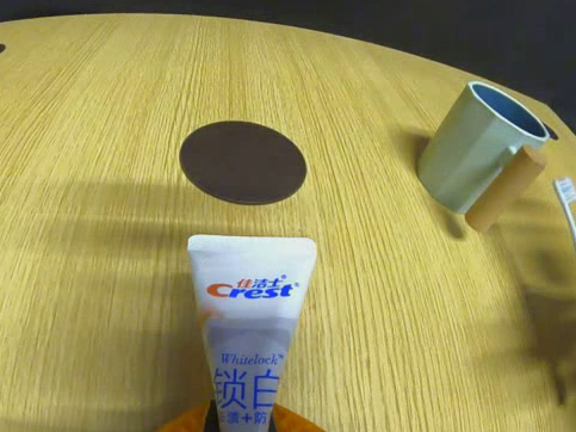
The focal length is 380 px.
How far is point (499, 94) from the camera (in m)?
0.249
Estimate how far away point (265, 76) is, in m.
0.379
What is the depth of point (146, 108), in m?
0.315
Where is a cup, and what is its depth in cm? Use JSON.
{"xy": [491, 127], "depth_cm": 22.4}
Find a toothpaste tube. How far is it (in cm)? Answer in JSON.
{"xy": [253, 288], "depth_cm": 13.7}
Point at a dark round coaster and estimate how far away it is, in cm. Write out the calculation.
Position in the image: (242, 160)
Opposite edges: (182, 147), (303, 178)
Apparent span = sqrt((303 - 182)**2 + (178 - 147)**2) = 125 px
Actual span ~ 9.9 cm
Depth = focal length * actual span / apparent span = 380 * 9.9 / 125 = 30.1 cm
